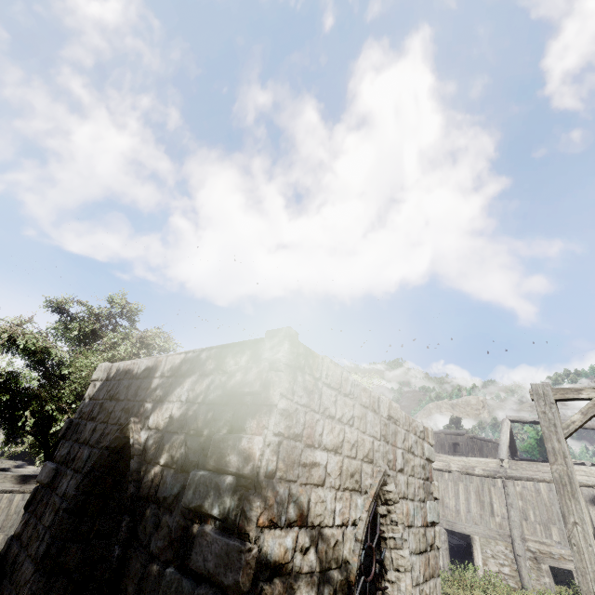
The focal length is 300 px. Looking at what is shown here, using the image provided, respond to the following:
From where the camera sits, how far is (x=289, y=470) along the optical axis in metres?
3.36

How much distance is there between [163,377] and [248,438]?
8.49 ft

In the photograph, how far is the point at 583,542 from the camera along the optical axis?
4.34m

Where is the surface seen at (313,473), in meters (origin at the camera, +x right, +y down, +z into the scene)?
(0.20, 2.18, 3.68)

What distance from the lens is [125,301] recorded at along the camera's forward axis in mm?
11320

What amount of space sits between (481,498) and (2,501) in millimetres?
23175

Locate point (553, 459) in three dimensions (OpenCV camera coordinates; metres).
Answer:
(4.26, 2.70, 4.95)

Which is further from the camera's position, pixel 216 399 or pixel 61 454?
pixel 61 454

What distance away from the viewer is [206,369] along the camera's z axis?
177 inches

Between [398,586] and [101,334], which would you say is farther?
[101,334]

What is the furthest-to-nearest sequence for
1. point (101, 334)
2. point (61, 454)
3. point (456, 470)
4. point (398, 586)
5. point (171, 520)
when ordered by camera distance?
point (456, 470), point (101, 334), point (61, 454), point (398, 586), point (171, 520)

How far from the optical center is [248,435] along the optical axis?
3357 millimetres

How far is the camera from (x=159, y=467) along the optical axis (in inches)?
159

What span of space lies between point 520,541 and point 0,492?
78.9 feet

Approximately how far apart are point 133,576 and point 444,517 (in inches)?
655

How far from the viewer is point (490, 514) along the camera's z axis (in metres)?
13.9

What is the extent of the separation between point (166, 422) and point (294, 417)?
2.12m

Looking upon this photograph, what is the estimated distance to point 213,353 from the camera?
4.60 m

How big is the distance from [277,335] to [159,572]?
2818 mm

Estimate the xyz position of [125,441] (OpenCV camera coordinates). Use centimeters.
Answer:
(-284, 236, 489)

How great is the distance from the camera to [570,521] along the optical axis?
178 inches

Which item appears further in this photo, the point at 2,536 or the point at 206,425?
the point at 2,536

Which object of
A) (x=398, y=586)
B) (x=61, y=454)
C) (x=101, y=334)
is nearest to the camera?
(x=398, y=586)
